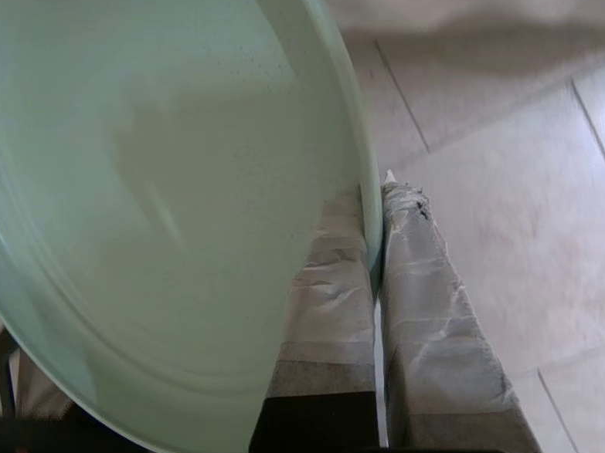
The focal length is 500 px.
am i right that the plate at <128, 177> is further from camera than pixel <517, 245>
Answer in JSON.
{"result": false}
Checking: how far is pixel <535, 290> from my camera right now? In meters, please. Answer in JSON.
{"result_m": 0.619}
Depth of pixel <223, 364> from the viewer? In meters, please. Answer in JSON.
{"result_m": 0.188}
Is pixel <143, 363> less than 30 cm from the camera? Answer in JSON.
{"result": true}
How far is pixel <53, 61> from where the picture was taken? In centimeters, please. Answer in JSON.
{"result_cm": 18.0}
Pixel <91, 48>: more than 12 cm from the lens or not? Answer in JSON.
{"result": true}
